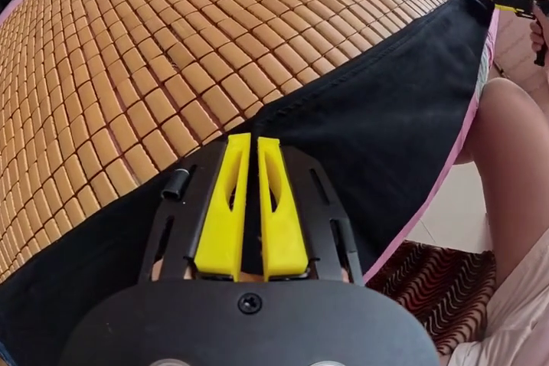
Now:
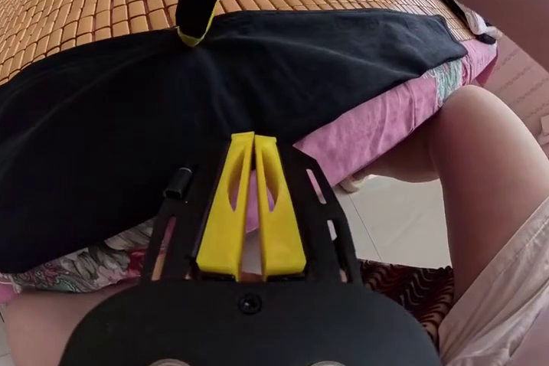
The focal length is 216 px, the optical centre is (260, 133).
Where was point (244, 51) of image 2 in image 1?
[327, 153]
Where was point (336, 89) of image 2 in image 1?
[413, 162]
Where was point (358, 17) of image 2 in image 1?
[407, 46]
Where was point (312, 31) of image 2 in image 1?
[377, 90]
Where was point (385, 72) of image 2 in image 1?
[444, 115]
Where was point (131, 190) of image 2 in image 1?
hidden
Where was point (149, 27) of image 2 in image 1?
[194, 135]
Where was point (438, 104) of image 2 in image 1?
[476, 107]
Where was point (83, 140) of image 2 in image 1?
hidden
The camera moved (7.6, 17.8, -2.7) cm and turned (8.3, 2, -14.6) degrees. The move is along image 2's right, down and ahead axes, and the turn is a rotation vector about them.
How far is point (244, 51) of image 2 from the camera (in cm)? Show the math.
In image 1: (327, 153)
Lens distortion: small
Corrected for the turn = (327, 153) rotated by (-8.3, -2, 14.6) degrees = (309, 200)
Parallax in y = 200 - 51 = 149 px
Pixels from centre = 200 - 133 = 67 px
Depth = (focal length * move down - pixels from centre * move ahead) / parallax = (216 * 17.8 - 67 * (-2.7)) / 149 = (3844.8 - (-180.9)) / 149 = 4025.7 / 149 = 27.0 cm
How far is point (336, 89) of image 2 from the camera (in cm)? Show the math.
In image 1: (413, 162)
Lens distortion: too large to triangulate
Depth by eye ≈ 26.6 cm
